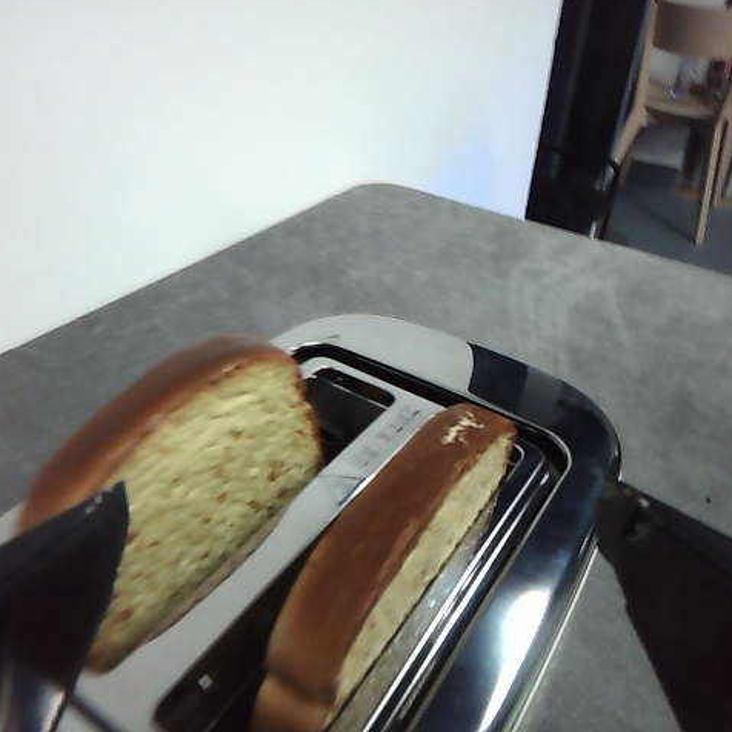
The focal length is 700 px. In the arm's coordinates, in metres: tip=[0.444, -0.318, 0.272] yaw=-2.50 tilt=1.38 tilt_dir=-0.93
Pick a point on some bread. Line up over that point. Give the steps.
Bread: pixel (209, 486)
Where the gripper would land: (365, 646)
Gap right in the image ≈ -0.050 m
Gap up in the image ≈ 0.071 m
Image right, in the arm's axes = (cos(yaw), sin(yaw)) = (cos(-2.50), sin(-2.50)) = (-0.801, -0.598)
Image up, in the arm's axes = (-sin(yaw), cos(yaw)) = (0.598, -0.801)
Move = gap right × image right + gap up × image up = -0.050 × (-0.801, -0.598) + 0.071 × (0.598, -0.801) = (0.083, -0.027) m
Target = tip + move = (0.444, -0.318) + (0.083, -0.027) = (0.527, -0.345) m
Length of the move = √(0.083² + (-0.027)²) = 0.087 m
Lined up to begin with (within 0.02 m)? 0.087 ≥ 0.02, so no
